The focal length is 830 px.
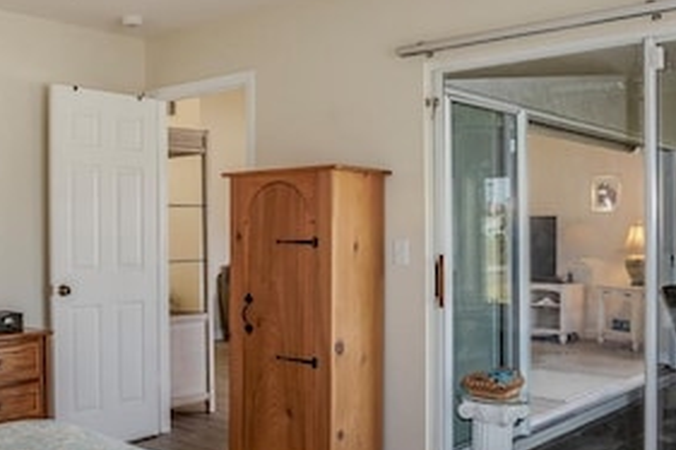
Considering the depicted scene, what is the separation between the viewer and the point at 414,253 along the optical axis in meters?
4.03

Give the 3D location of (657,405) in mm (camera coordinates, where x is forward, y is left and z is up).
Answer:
(3505, -1231, -703)

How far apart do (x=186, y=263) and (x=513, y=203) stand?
2.79 meters

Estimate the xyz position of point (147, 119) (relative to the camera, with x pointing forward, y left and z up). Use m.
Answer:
(5.02, 1.19, 0.66)

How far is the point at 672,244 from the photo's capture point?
3.48 m

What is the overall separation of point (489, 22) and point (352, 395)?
1789 millimetres

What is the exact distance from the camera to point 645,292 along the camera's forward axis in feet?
11.7

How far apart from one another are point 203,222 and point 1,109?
1.96 m

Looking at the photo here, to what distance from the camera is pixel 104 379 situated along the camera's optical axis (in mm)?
4758

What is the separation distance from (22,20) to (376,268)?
8.11 feet

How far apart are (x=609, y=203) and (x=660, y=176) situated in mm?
253

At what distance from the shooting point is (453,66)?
12.8ft

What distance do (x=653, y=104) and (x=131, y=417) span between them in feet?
10.8

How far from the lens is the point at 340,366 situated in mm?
3808

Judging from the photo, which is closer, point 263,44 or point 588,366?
point 588,366

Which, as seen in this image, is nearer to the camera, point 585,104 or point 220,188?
point 585,104

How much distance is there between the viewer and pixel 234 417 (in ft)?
13.5

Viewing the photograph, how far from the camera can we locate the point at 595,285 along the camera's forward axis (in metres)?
3.77

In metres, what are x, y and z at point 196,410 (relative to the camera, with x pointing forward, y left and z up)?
(5.78, 1.01, -1.30)

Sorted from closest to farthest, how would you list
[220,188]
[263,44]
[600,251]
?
[600,251] → [263,44] → [220,188]

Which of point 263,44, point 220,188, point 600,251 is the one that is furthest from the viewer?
point 220,188

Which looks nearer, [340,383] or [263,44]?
[340,383]

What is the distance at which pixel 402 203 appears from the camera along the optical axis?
405 cm
